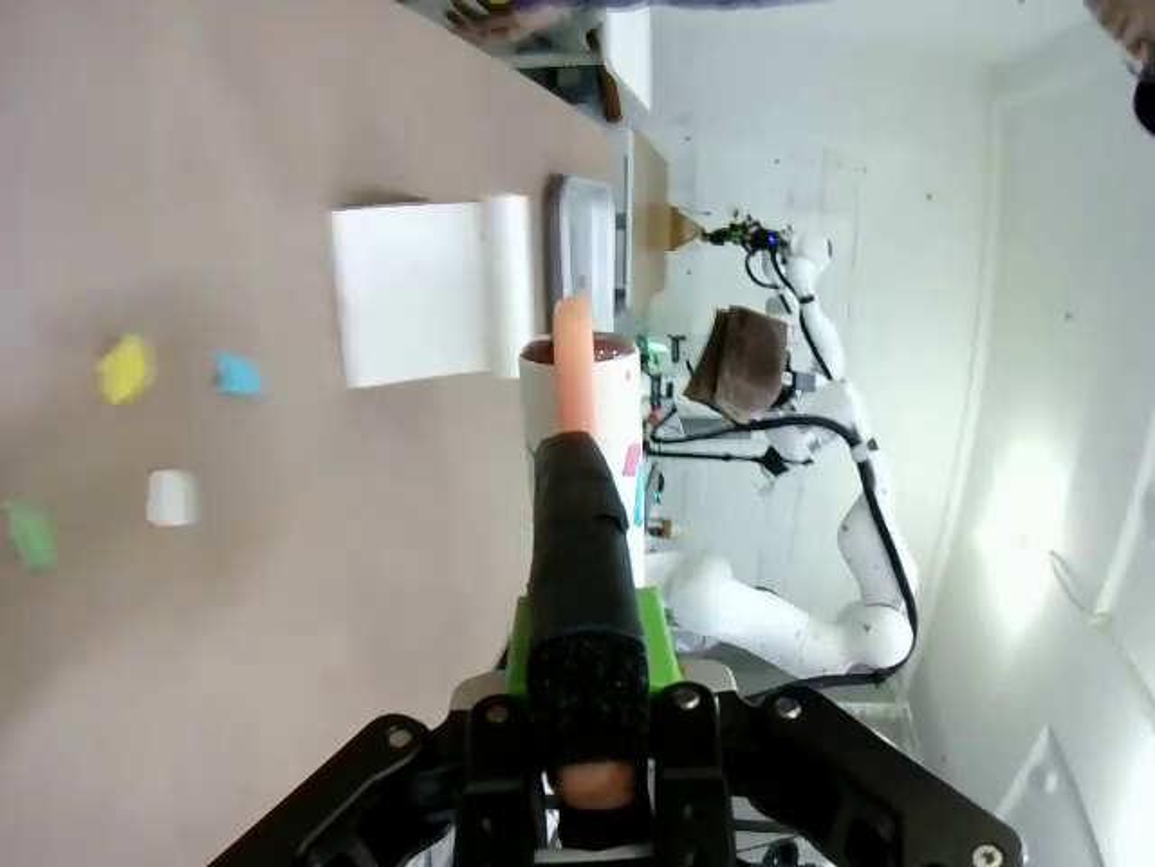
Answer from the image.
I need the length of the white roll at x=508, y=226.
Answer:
10.8 cm
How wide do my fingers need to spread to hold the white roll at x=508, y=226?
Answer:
3.0 cm
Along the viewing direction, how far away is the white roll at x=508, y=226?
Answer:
35.2 cm
